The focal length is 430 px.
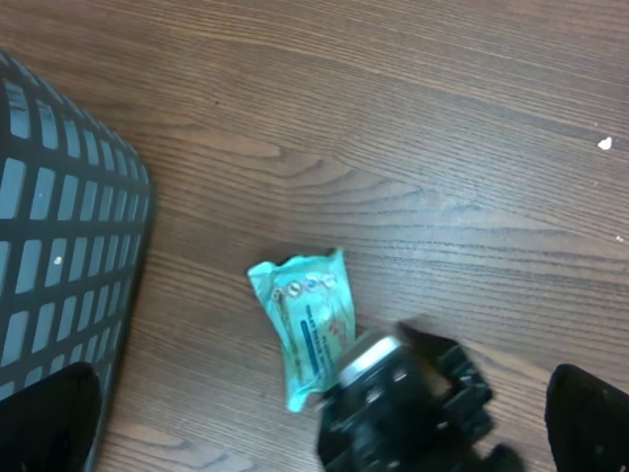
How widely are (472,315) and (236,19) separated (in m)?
0.346

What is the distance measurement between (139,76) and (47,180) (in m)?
0.212

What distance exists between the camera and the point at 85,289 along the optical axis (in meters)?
0.288

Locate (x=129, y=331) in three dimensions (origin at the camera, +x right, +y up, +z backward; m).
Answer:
(-0.174, -0.089, -0.399)

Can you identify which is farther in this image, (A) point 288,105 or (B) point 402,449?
(A) point 288,105

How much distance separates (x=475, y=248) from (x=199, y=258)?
251 mm

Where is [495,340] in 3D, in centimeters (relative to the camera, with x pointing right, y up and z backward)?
(16.3, -9.4, -38.0)

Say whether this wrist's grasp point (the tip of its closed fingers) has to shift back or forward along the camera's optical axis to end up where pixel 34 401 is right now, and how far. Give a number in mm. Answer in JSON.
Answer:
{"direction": "back", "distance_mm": 22}

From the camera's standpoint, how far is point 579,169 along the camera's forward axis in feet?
1.231

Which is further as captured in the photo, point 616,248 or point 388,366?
point 616,248

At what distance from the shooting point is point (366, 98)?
0.386 m

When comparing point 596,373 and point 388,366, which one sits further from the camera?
point 596,373

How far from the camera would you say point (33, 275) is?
229 mm

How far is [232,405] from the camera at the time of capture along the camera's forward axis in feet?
1.290

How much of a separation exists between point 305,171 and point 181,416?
0.256m

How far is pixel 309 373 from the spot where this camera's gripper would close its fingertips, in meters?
0.271

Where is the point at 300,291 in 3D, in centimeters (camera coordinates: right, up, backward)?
(-1.2, -4.8, -36.8)

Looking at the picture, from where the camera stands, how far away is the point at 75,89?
15.76 inches

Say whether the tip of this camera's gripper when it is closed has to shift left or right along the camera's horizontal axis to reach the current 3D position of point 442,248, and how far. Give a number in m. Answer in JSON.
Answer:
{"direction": "right", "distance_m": 0.115}

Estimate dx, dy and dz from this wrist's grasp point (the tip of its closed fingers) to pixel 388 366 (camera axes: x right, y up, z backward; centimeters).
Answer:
(4.4, -4.3, -15.7)

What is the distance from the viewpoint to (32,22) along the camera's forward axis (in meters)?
0.403

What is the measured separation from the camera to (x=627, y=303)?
0.373m

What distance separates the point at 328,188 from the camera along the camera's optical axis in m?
0.388

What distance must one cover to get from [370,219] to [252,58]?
184mm

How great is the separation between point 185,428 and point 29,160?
0.288 meters
